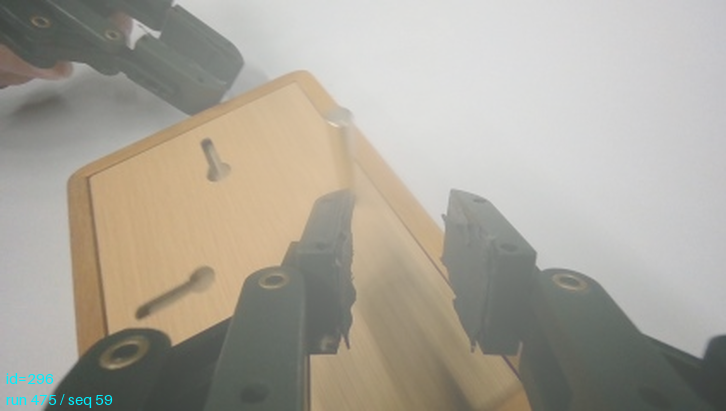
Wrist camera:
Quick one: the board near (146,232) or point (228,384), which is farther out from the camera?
The board near (146,232).

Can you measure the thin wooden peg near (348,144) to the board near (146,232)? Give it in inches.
3.5 inches.

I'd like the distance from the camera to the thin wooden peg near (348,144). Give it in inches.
4.5 inches.

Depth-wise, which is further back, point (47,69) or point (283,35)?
Point (283,35).

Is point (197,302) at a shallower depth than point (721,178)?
Yes.

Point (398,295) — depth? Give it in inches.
4.6 inches.

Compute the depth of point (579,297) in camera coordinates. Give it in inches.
2.5 inches.

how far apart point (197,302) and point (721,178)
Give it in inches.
8.0 inches.

